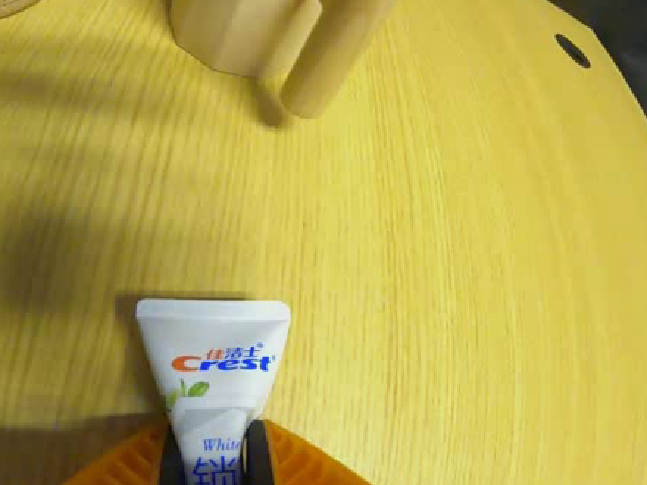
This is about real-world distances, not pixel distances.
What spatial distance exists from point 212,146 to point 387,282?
10.0cm

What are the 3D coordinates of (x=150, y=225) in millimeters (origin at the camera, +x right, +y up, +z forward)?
(-64, 7, 166)

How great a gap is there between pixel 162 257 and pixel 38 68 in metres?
0.117

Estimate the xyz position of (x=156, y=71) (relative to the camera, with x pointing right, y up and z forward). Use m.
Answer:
(-0.074, 0.091, 0.196)

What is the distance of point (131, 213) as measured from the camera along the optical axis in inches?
6.47

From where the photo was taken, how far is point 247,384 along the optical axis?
14.0 cm

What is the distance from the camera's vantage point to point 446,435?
0.188m

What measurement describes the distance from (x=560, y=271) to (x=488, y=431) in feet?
0.403

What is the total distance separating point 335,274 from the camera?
0.635 ft

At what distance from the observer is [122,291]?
15.2cm

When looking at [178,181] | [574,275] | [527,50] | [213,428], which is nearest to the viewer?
[213,428]

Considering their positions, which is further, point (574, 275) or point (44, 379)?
point (574, 275)

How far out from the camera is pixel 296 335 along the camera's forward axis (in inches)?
6.90

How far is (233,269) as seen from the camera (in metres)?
0.174

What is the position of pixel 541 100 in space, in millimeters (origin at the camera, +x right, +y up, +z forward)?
(189, 127, 350)

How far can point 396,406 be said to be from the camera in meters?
0.183

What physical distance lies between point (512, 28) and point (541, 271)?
293mm

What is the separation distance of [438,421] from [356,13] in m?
0.184

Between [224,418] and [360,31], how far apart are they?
15.2cm

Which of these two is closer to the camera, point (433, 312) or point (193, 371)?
point (193, 371)

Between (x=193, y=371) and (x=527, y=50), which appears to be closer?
(x=193, y=371)

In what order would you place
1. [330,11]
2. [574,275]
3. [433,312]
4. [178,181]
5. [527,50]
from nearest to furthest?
[330,11]
[178,181]
[433,312]
[574,275]
[527,50]

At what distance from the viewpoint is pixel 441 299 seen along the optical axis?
8.44 inches
